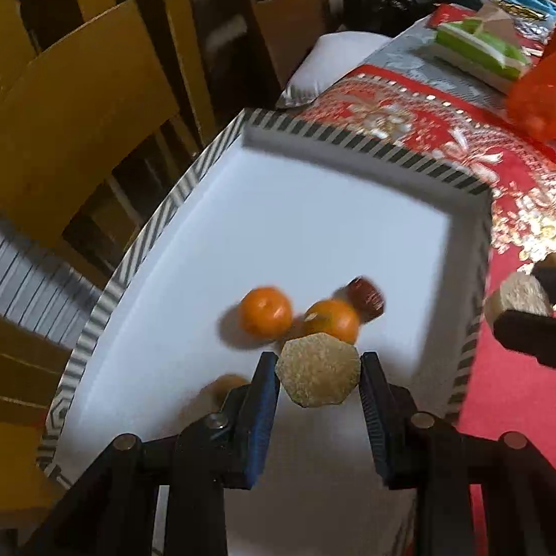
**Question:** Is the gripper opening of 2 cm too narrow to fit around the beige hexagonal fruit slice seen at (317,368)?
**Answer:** yep

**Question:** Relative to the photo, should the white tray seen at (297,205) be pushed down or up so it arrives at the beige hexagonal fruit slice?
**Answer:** down

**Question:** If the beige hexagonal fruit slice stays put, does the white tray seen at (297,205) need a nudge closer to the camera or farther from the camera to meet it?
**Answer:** closer

